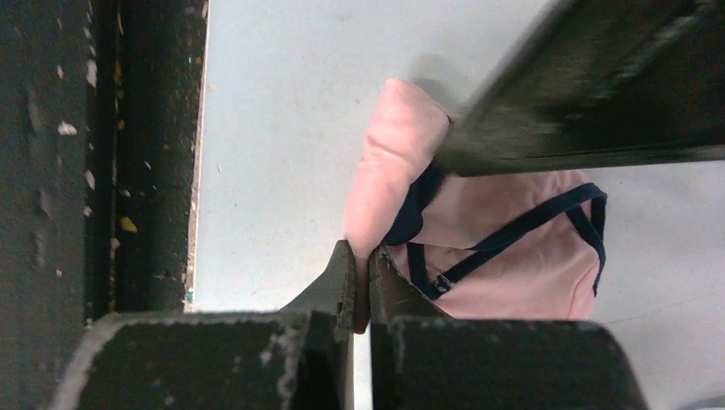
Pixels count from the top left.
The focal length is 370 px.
### How do the pale pink underwear at <513, 265> and the spot at pixel <687, 190> compare, which is closer to the camera?
the pale pink underwear at <513, 265>

### How far off is the spot at pixel <354, 109> from whoever took this picture?
15.8 cm

### Of the two, the spot at pixel <81, 26> and the spot at pixel <433, 172>, which is closest to the camera?
the spot at pixel <81, 26>

### How far is the pale pink underwear at <513, 265> away from the spot at pixel <420, 43>?
11.9 cm

### In this picture, how far from the camera is the spot at pixel <420, 43>?
16.2 cm

### How far does the camera sit from the spot at pixel <338, 190>?
16.2 cm

### Distance, the spot at pixel <81, 26> to the spot at pixel <354, 109>?
9.8 cm

